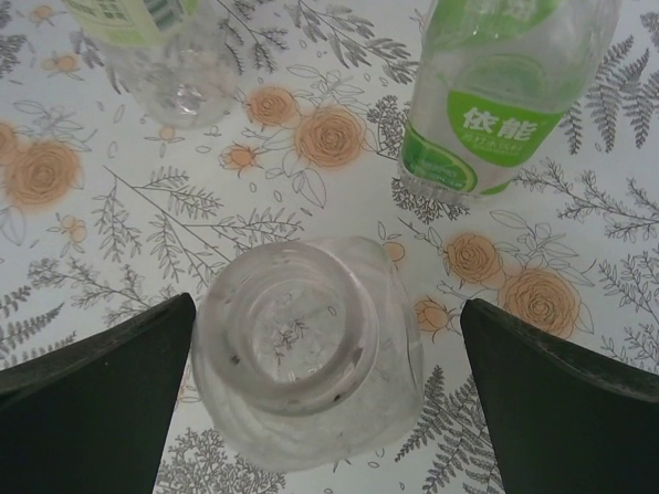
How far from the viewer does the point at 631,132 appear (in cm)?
24.8

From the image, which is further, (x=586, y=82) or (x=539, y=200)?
(x=539, y=200)

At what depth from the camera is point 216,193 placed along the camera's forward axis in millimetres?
249

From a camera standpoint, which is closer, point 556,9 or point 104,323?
point 556,9

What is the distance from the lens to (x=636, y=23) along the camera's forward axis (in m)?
0.269

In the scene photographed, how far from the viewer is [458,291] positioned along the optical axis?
8.91 inches

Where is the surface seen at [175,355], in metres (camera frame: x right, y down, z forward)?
(-0.047, 0.033, 0.133)

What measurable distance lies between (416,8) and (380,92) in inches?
2.66

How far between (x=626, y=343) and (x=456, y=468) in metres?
0.106

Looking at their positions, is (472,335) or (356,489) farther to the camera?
(356,489)

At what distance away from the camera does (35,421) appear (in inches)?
2.79

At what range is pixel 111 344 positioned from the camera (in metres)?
0.099

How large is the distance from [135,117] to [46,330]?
0.437ft

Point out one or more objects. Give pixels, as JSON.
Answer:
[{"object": "colourless bottle", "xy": [309, 354]}]

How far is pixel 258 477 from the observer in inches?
8.08

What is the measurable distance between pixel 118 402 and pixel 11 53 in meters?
0.295

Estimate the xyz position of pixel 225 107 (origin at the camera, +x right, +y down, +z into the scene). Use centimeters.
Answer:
(-6.4, -8.5, 26.5)

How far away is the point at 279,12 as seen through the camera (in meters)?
0.284
